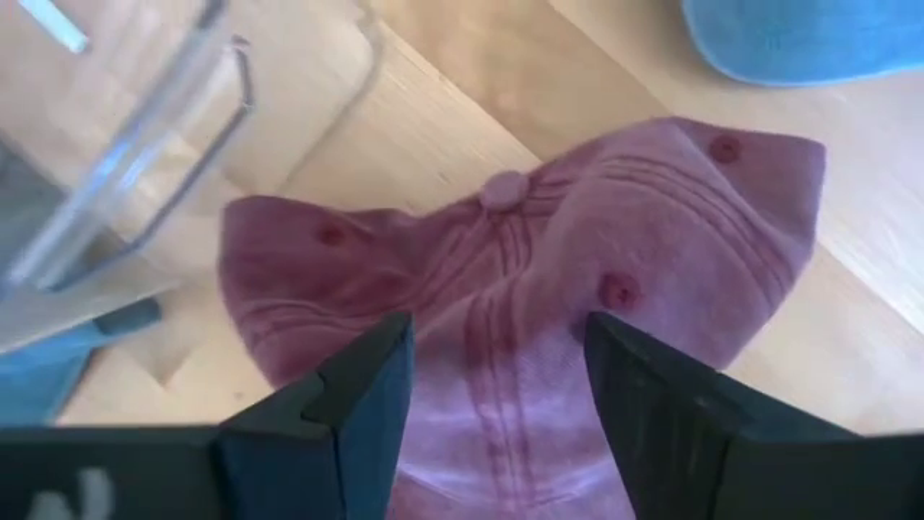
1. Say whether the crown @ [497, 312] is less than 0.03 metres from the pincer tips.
Yep.
